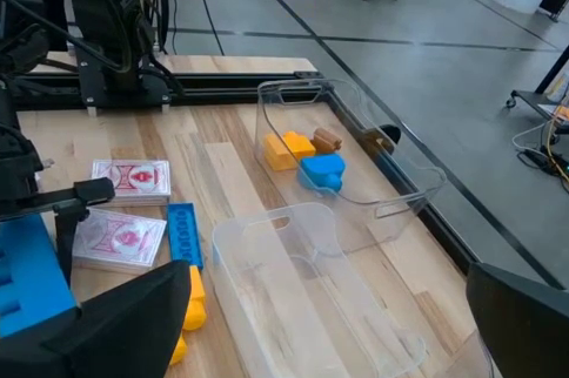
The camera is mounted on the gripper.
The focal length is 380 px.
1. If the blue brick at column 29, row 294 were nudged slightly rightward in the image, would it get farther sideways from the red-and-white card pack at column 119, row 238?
no
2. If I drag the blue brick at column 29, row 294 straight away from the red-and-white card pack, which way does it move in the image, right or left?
left
